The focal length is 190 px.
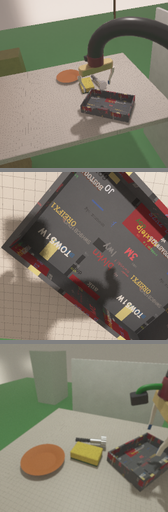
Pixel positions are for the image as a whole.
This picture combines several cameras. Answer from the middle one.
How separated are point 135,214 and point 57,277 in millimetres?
119

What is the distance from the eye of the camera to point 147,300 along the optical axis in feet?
0.840

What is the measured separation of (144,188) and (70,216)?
0.286ft

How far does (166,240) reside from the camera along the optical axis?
23.1cm

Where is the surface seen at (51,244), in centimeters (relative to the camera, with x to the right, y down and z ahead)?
(-4.0, -1.4, 23.1)

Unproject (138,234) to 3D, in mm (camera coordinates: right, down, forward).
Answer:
(67, -26, 229)

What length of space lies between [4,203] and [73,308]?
16.3cm

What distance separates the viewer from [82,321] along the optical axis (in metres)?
0.268

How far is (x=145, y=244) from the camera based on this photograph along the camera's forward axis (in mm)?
232

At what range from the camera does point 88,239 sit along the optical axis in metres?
0.230

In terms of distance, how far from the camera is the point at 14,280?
0.813ft

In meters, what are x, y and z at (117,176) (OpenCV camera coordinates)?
(0.037, -0.088, 0.204)

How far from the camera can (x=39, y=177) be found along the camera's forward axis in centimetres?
21.1

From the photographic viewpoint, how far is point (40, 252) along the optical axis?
0.767 feet

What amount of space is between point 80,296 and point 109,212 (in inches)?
4.20

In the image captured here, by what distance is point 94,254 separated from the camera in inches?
9.27
